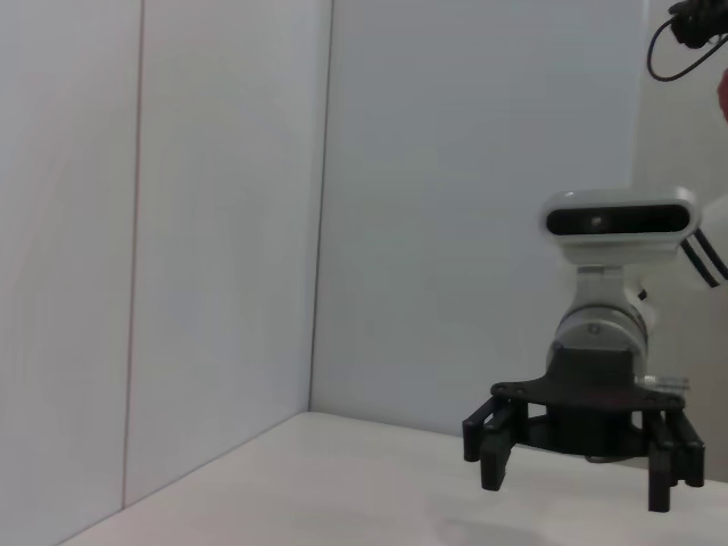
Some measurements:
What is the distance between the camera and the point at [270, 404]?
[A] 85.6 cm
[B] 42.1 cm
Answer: [A] 85.6 cm
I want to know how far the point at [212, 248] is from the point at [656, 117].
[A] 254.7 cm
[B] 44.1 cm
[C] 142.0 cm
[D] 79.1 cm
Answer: [C] 142.0 cm
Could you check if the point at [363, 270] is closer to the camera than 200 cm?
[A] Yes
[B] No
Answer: [A] Yes
